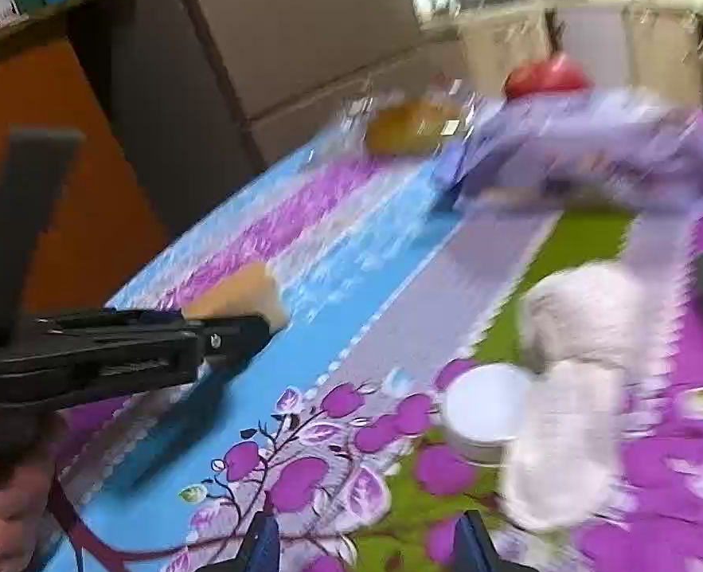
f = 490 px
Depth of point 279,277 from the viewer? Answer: around 30.9 cm
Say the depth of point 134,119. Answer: around 87.1 cm
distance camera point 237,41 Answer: around 67.7 cm
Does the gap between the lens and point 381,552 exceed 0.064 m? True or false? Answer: true
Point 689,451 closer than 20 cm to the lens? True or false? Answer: true
